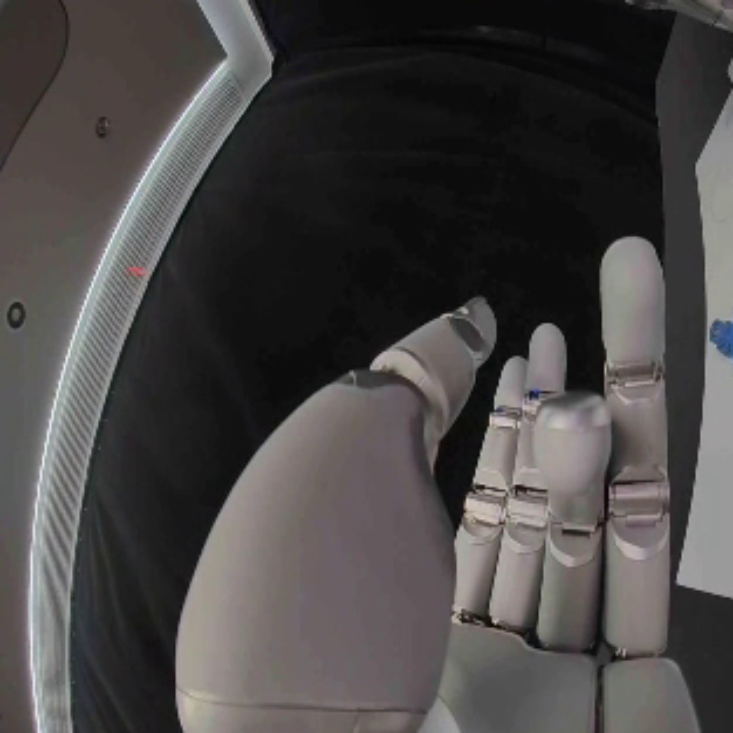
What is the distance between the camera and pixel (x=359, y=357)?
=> 67.2cm
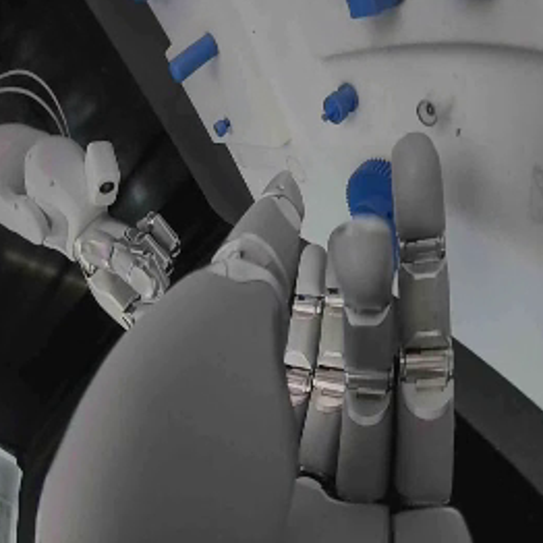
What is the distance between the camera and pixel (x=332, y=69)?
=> 14.1cm
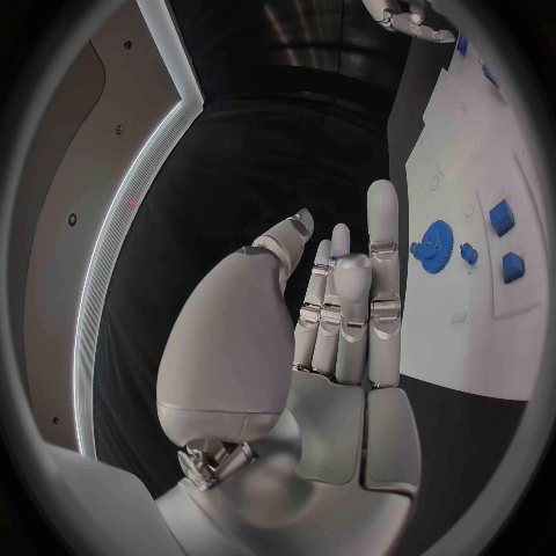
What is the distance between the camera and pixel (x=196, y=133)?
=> 109.9cm
